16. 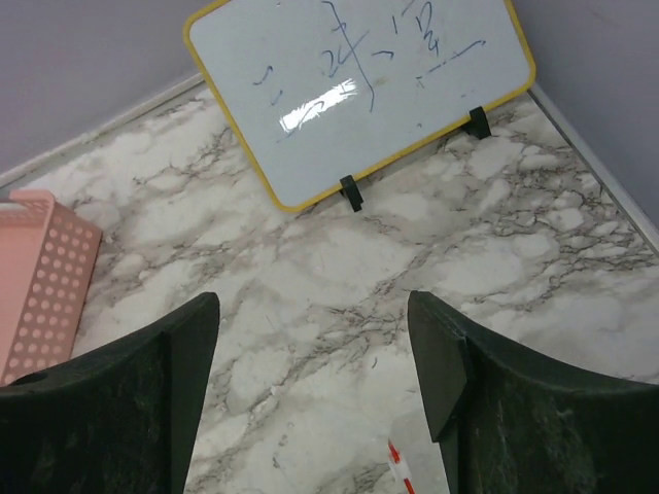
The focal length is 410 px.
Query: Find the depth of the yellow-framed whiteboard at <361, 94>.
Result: Close to 39.8 cm.
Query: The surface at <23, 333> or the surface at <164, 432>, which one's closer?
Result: The surface at <164, 432> is closer to the camera.
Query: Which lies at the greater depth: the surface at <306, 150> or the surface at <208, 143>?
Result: Probably the surface at <208, 143>.
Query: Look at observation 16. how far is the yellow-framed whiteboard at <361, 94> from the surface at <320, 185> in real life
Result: approx 9.8 cm
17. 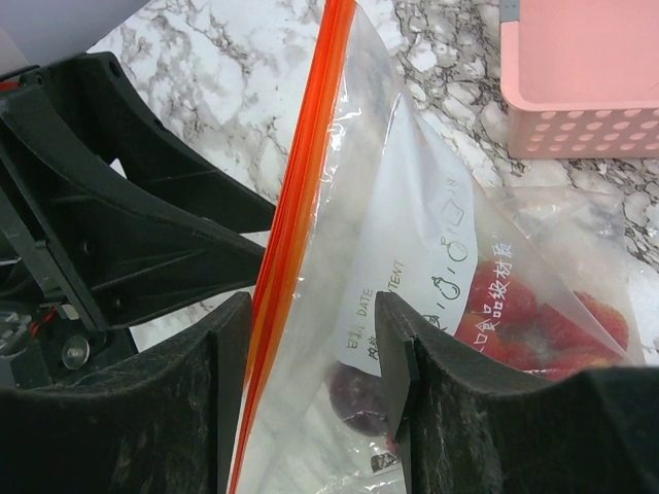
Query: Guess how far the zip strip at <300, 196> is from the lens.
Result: Around 15.6 cm.
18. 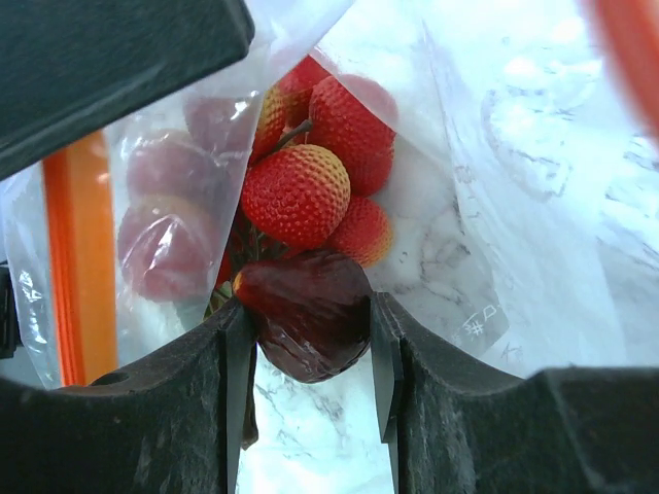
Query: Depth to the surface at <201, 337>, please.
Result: It's about 9.9 cm away.
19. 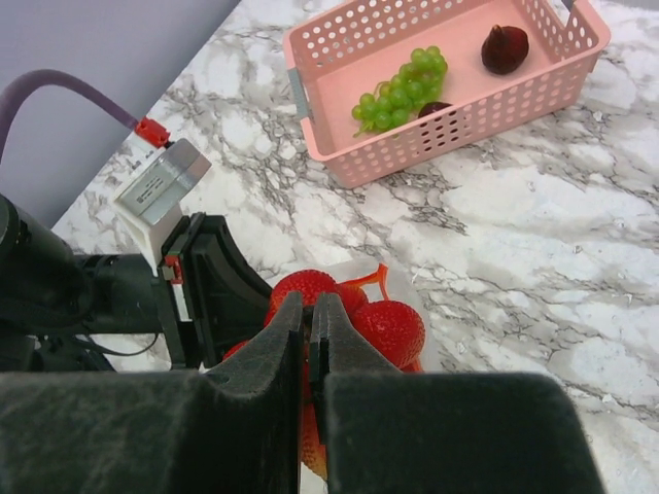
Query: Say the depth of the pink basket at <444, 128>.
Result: Depth: 41.4 cm.
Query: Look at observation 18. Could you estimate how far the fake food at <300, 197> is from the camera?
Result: 15.8 cm.
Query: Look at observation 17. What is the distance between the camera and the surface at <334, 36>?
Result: The depth is 15.7 cm.
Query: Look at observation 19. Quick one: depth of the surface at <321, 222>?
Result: I'd say 48.6 cm.
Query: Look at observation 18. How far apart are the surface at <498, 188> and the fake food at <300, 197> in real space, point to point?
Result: ~9.0 cm
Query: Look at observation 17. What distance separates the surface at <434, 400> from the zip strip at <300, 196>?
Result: Roughly 10.1 cm in a straight line.
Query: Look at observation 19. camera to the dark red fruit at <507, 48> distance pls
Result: 44.3 cm from the camera.
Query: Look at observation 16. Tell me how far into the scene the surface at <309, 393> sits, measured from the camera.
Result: I'd say 38.7 cm.
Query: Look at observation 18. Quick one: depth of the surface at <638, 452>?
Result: Looks like 3.0 cm.
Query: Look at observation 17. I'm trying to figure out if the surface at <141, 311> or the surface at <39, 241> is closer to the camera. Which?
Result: It's the surface at <39, 241>.
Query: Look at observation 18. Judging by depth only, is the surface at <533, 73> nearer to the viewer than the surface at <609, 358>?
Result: No
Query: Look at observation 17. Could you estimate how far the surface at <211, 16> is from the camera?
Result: I'd say 44.0 cm.
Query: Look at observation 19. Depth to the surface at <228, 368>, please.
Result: 7.9 cm, roughly.
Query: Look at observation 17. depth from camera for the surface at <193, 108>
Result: The camera is 41.4 cm from the surface at <193, 108>.
